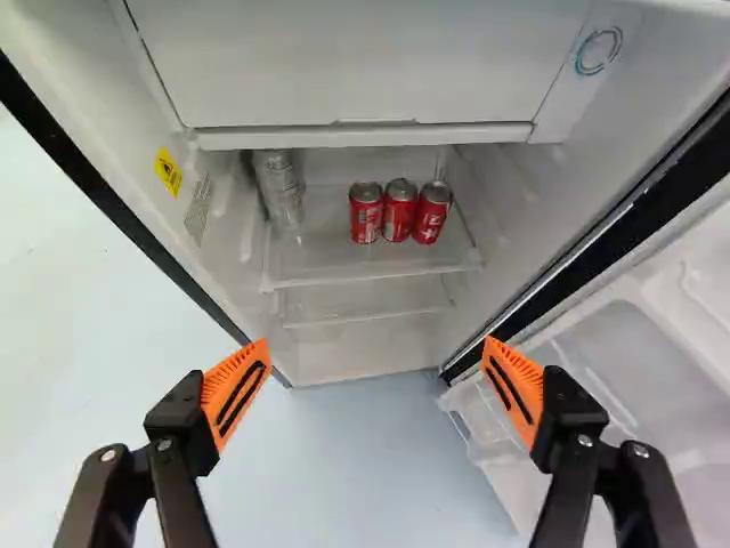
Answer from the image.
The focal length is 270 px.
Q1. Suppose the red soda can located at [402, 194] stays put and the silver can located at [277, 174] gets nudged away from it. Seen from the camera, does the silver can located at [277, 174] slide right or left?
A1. left

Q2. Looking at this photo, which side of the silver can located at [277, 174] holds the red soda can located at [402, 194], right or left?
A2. right

